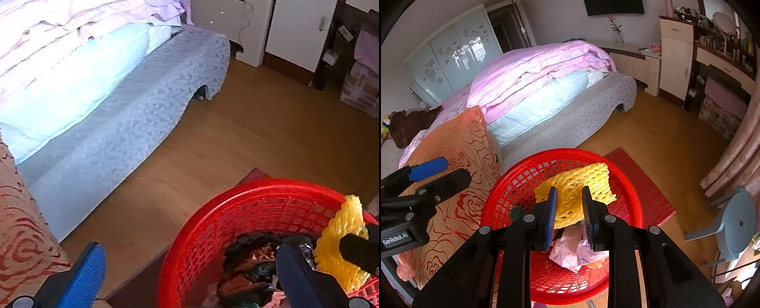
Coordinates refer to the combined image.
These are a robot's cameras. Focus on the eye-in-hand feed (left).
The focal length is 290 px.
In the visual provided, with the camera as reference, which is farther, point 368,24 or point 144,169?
point 368,24

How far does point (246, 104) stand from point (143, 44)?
56.0 centimetres

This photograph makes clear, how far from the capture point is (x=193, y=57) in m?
0.93

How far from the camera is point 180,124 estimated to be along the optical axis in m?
1.10

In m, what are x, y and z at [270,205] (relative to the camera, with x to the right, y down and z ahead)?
(0.073, 0.046, 0.256)

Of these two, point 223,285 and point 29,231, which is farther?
point 223,285

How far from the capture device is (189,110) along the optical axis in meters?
1.16

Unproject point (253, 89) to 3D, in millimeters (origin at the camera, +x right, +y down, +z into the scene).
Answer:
(292, -300, 1304)

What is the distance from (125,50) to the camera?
0.77 m

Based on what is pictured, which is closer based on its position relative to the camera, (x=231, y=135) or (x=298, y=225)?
(x=298, y=225)

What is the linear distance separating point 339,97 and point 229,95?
58.1 centimetres

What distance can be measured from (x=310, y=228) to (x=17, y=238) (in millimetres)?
252

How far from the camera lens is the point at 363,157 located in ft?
3.41

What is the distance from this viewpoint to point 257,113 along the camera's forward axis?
1181mm

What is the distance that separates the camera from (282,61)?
1.38m

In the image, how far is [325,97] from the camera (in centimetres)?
131.3

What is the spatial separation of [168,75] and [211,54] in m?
0.23
